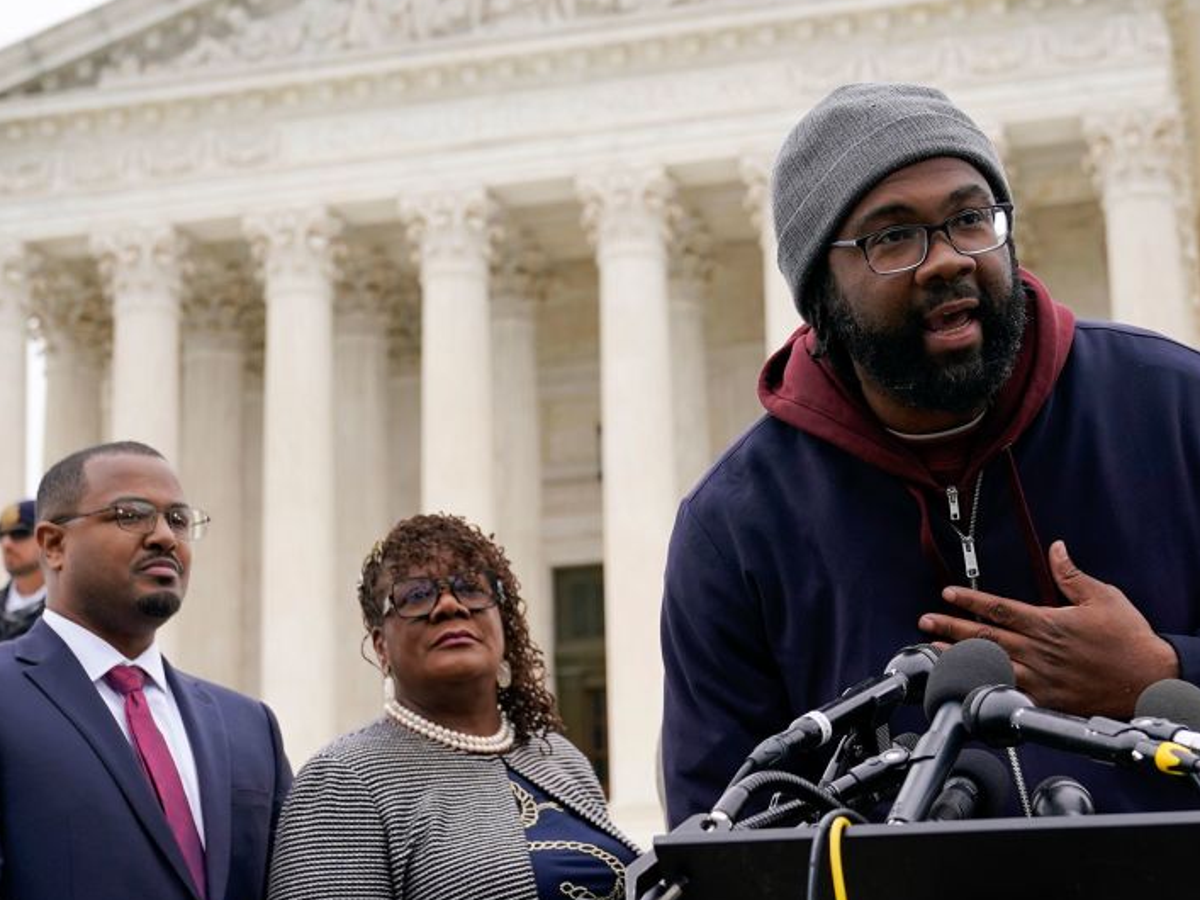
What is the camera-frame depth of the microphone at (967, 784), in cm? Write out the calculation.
Edge pixels: (930, 811), (1015, 811)
True size across the line of sight ≈ 12.7 cm
Apparent size = 1015 − 930 = 85 px
Focal length ≈ 2020 px
Distance = focal length × true size / apparent size = 2020 × 12.7 / 85 = 301.8 cm
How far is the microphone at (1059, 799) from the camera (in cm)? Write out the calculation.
Edge pixels: (1030, 801), (1093, 801)
True size across the line of sight ≈ 8.6 cm
Apparent size = 1093 − 1030 = 63 px
Distance = focal length × true size / apparent size = 2020 × 8.6 / 63 = 275.7 cm
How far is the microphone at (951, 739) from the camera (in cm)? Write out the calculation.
Edge pixels: (956, 642), (956, 819)
True size across the line of sight ≈ 24.1 cm
Apparent size = 819 − 642 = 177 px
Distance = focal length × true size / apparent size = 2020 × 24.1 / 177 = 275.0 cm
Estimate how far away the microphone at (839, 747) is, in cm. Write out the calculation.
Edge pixels: (702, 824), (929, 677)
True size across the line of sight ≈ 38.9 cm
Apparent size = √((929 − 702)² + (824 − 677)²) = 270 px
Distance = focal length × true size / apparent size = 2020 × 38.9 / 270 = 291.0 cm
